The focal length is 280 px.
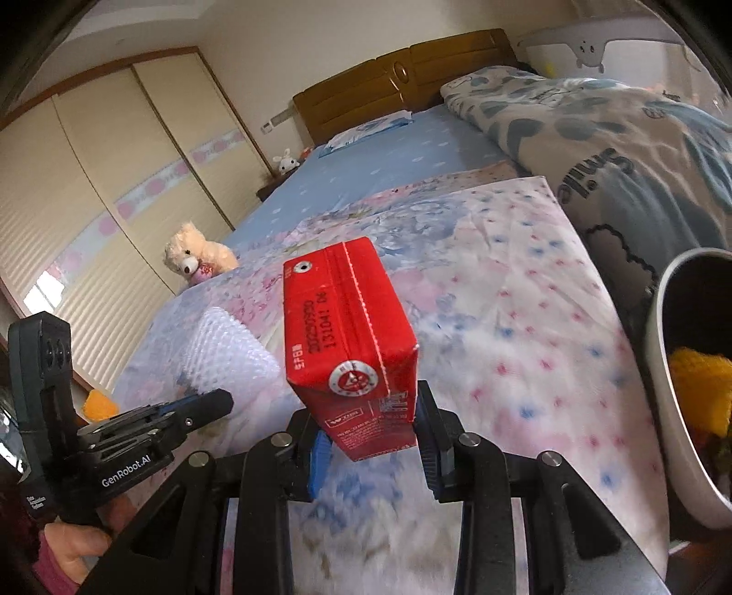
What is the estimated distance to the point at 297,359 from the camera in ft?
0.22

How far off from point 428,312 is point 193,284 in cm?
64.2

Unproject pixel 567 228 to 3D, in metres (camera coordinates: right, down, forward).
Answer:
(0.187, -0.082, 0.214)

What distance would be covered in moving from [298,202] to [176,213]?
113.8 cm

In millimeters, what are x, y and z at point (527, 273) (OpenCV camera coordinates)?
(118, -31, 190)

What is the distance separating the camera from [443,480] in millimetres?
66

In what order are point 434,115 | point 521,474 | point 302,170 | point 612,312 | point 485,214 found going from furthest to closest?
1. point 302,170
2. point 434,115
3. point 485,214
4. point 612,312
5. point 521,474

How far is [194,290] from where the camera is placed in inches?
21.50

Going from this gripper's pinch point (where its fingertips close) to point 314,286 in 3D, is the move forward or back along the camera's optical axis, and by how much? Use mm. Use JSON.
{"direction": "back", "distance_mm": 45}

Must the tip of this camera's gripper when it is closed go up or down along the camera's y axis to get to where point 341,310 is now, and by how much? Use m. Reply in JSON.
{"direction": "up", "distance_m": 0.038}

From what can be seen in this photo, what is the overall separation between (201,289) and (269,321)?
34.2cm

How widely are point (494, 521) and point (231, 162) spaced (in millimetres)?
2598

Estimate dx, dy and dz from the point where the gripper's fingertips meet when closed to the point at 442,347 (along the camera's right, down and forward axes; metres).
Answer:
(0.044, -0.015, 0.049)

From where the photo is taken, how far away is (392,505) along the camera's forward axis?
12.1 centimetres

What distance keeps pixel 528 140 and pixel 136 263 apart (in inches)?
71.37

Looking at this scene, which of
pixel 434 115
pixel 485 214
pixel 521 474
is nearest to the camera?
pixel 521 474

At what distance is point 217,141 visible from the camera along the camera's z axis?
5.742ft

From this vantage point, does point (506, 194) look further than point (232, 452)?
Yes

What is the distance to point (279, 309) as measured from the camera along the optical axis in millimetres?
313

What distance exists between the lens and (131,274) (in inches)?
44.76

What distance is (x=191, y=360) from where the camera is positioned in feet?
0.57

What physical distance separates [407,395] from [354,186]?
87.3 cm

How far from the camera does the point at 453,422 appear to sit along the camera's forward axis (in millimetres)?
87

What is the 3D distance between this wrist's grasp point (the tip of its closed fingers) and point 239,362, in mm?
105

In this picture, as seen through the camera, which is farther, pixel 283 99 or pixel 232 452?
pixel 283 99

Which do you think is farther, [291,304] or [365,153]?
[365,153]

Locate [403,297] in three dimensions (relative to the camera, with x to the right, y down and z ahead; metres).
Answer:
(0.026, -0.014, 0.234)
